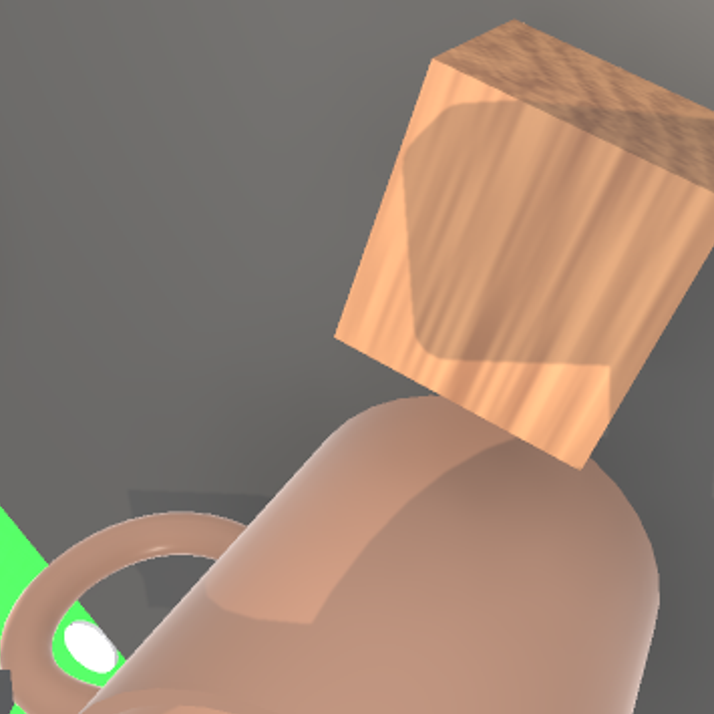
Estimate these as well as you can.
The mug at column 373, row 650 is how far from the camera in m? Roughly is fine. Approximately 0.14 m.
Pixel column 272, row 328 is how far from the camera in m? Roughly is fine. Approximately 0.22 m.
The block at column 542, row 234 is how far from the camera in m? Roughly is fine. Approximately 0.14 m.
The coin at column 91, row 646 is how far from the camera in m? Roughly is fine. Approximately 0.31 m.
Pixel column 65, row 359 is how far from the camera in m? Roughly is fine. Approximately 0.25 m.
